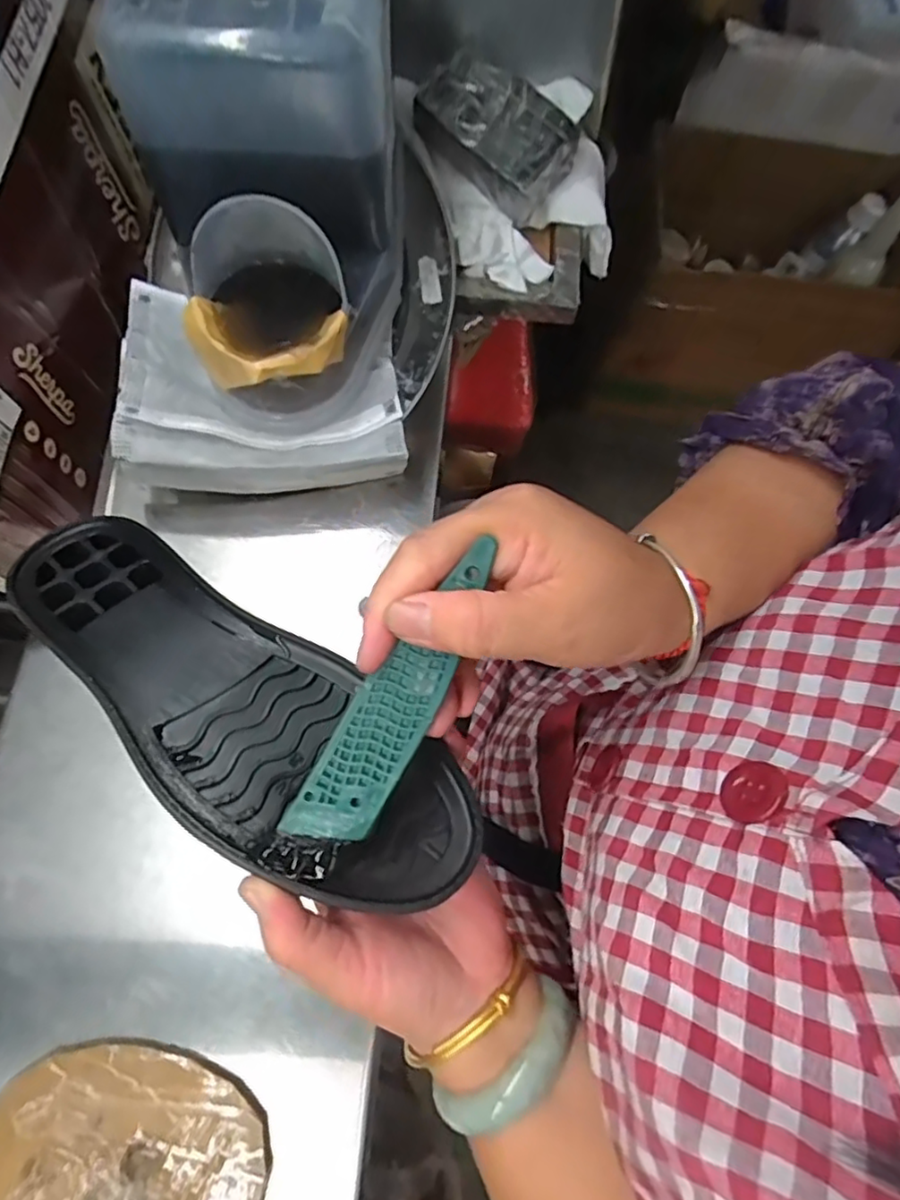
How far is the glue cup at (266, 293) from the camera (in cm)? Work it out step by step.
Edges: (263, 194), (263, 387)
True size ≈ 11.3 cm
Size in the image = 387 − 194 = 193 px
Focal length ≈ 630 px
Distance = focal length × true size ÷ size in the image = 630 × 11.3 ÷ 193 = 36.9 cm
